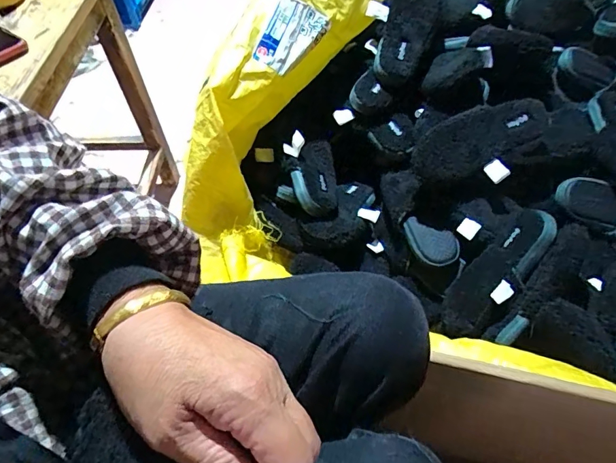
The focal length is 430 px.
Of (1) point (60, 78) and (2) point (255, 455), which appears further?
(1) point (60, 78)

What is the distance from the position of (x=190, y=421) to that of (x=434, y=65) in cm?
76.4

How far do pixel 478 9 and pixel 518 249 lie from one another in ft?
1.803

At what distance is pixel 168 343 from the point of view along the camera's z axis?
0.672 feet

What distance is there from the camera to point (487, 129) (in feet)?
2.187

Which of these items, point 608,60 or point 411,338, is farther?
point 608,60

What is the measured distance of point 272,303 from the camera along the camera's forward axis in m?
0.318

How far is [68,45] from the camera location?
545 millimetres

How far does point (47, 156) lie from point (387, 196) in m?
0.596

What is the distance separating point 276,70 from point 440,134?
0.284m

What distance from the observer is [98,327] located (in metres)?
0.211

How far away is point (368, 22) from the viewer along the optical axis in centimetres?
78.4

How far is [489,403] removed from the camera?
457 mm

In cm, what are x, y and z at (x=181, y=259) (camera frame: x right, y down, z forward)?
(-8.3, 1.8, 28.1)

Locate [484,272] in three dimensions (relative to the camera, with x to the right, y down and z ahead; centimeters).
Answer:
(26.5, 6.0, 64.7)

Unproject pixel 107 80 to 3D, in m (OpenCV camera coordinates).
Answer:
(-0.627, -0.472, 1.324)

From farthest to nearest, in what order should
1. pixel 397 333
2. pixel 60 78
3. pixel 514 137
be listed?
pixel 514 137, pixel 60 78, pixel 397 333

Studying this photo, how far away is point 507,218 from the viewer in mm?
654

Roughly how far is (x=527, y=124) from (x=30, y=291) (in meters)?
0.697

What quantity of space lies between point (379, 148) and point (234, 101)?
0.284m

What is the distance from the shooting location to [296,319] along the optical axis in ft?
1.003

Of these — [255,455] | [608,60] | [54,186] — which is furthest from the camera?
[608,60]

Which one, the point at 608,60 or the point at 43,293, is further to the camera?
the point at 608,60
